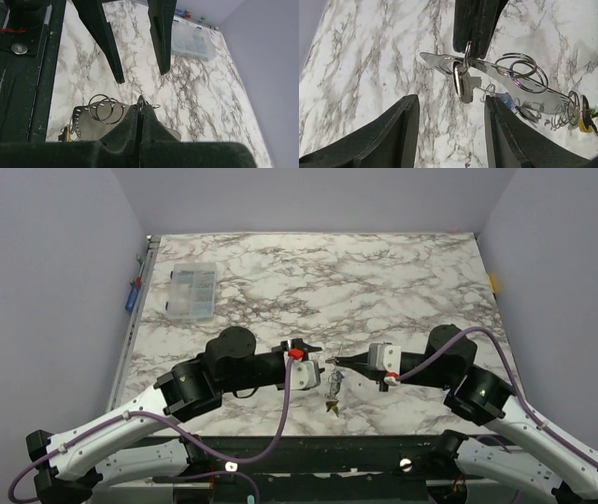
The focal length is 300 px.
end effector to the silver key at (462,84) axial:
2 centimeters.
